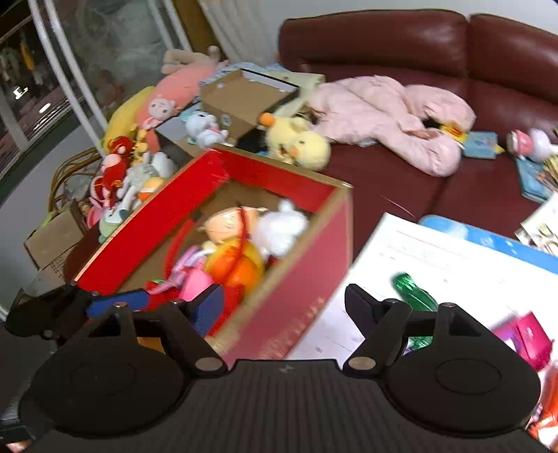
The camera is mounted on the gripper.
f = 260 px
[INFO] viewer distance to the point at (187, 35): 121 centimetres.
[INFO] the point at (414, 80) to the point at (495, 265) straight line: 72 centimetres.
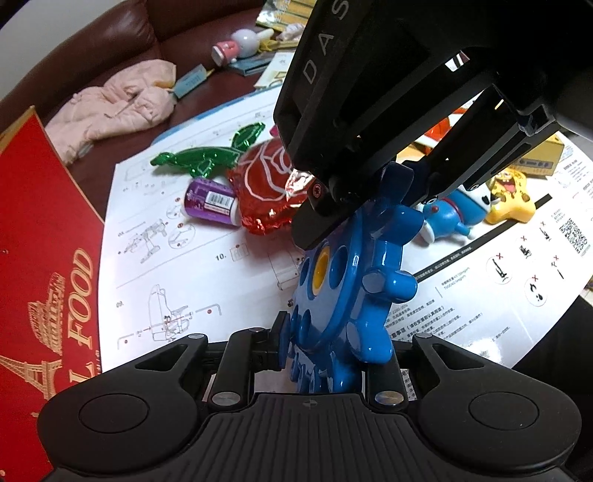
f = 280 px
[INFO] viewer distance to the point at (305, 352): 11 centimetres.
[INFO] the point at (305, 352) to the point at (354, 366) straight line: 3 centimetres.
